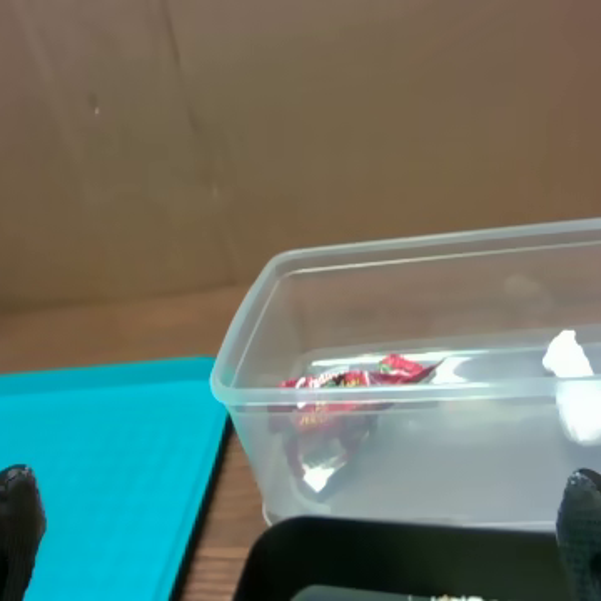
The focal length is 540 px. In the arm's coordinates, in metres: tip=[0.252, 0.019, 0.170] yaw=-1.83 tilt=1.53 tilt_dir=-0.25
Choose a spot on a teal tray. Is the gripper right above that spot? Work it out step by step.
Teal tray: at (114, 426)
Going straight down, the gripper lands: below the picture
Offset right in the picture: about -0.182 m
Offset up in the picture: about 0.269 m
Picture right, in the arm's axes = (cos(yaw), sin(yaw)) = (cos(-1.83), sin(-1.83)) = (-0.256, -0.967)
Picture up, in the arm's axes = (-sin(yaw), cos(yaw)) = (0.967, -0.256)
Move = offset right * picture right + offset up * picture up = -0.182 * (-0.256, -0.967) + 0.269 * (0.967, -0.256) = (0.307, 0.107) m
New position = tip + move = (0.252, 0.019) + (0.307, 0.107) = (0.559, 0.126) m
Distance to move = sqrt(0.307^2 + 0.107^2) = 0.325 m
Lined up (within 0.02 m)? 0.325 >= 0.02, so no
